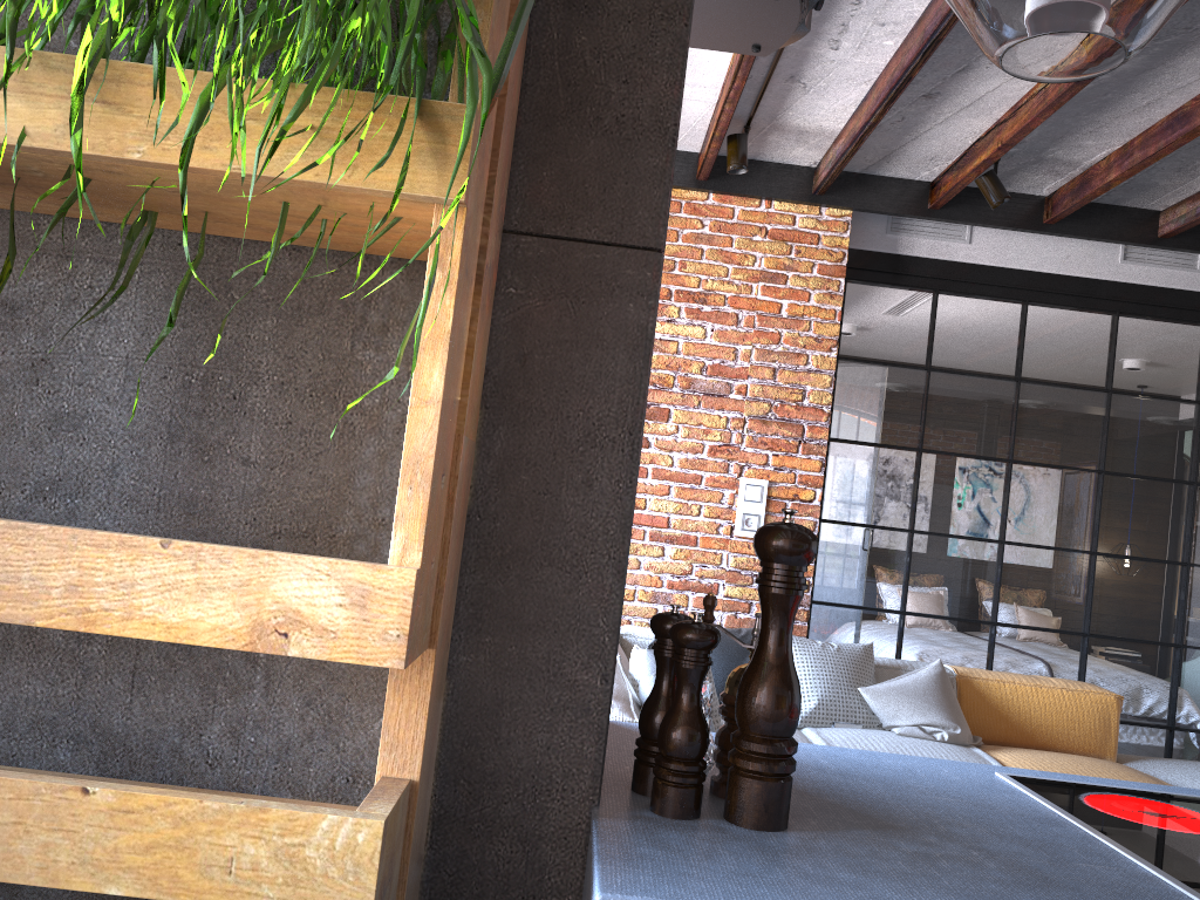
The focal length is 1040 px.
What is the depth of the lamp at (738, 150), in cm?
416.2
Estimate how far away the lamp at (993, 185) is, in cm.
418.9
